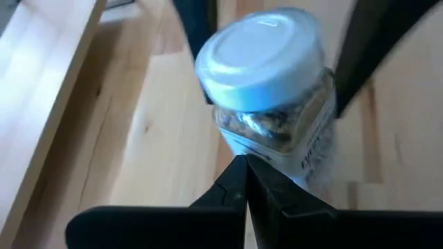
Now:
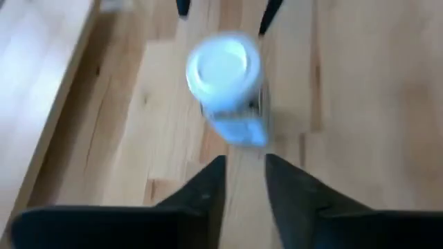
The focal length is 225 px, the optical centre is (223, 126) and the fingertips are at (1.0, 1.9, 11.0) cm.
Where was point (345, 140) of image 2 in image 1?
[418, 191]
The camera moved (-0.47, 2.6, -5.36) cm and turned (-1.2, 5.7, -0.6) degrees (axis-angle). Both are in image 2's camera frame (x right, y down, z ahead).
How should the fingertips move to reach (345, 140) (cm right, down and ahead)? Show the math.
In image 1: (418, 191)
Lens distortion: small
Without the rotation = (418, 191) rotated by (1.2, -5.7, 0.6) degrees = (380, 183)
Parallax in y = 183 - 140 = 43 px
Pixels from centre = 183 - 126 = 57 px
Depth = (focal length × move down - pixels from centre × move ahead) / parallax = (225 × 2.6 - 57 × (-5.36)) / 43 = (585 - (-305.52)) / 43 = 890.52 / 43 = 20.7 cm
Right of the camera ≈ 11.4 cm
Down from the camera ≈ 1.3 cm
Offset = (right, down, depth) - fingertips = (11.4, 1.3, 20.7) - (1.0, 1.9, 11.0) = (10.4, -0.6, 9.7) cm
Would closing now pinch that exact spot? no
